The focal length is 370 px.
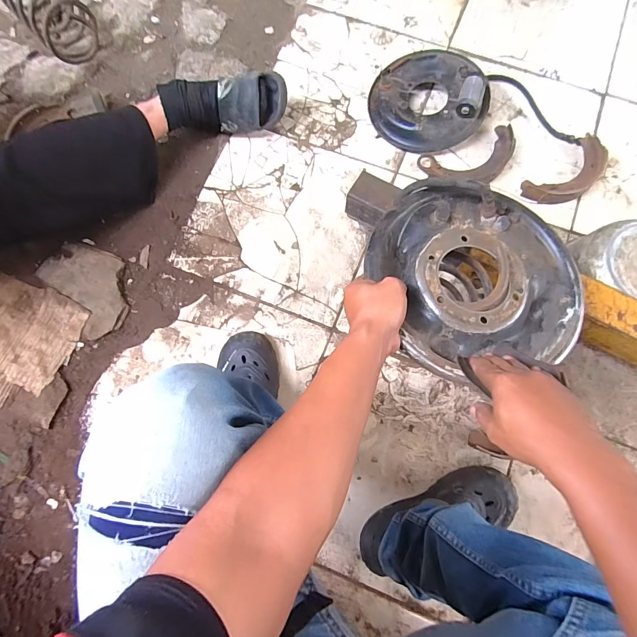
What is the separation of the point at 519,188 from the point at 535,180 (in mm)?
54

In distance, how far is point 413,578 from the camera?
1.690ft

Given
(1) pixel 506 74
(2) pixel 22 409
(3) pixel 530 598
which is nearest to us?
(3) pixel 530 598

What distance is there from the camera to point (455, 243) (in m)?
0.477

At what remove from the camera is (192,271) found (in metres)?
0.794

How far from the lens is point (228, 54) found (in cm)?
90.3

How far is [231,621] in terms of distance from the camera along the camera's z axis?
0.630ft

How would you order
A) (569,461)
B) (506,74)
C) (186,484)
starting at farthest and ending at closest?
(506,74) > (569,461) > (186,484)

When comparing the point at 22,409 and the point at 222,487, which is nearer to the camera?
the point at 222,487

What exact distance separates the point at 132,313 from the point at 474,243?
66.6 centimetres

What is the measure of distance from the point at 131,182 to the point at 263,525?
0.777 metres

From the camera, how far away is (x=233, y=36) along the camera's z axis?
0.919m

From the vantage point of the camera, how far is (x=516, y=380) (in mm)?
329

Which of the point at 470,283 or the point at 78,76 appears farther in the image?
the point at 78,76

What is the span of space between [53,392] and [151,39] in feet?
2.913

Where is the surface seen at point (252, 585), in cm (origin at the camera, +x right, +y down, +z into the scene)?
(-3.9, 15.6, 21.4)

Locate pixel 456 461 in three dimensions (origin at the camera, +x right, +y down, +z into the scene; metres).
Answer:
(0.259, 0.268, 0.685)

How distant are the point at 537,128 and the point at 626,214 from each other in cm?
27.8

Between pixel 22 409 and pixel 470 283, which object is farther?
pixel 22 409

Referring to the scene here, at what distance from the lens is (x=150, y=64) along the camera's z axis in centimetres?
90.6

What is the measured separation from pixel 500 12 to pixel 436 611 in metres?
1.351

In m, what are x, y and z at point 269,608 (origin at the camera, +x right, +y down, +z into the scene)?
(-0.029, 0.173, 0.218)

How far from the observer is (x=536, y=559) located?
40.8 cm
